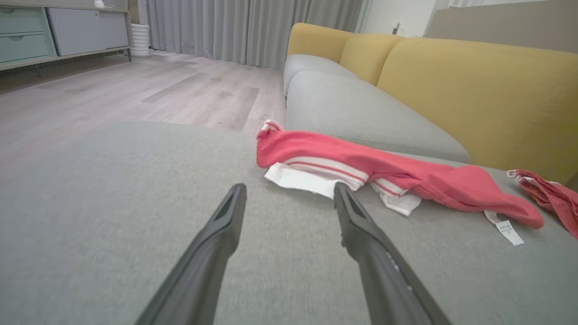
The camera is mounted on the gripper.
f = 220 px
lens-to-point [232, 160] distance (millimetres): 333
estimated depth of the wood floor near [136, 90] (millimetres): 1641
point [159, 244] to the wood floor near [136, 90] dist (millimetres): 1904
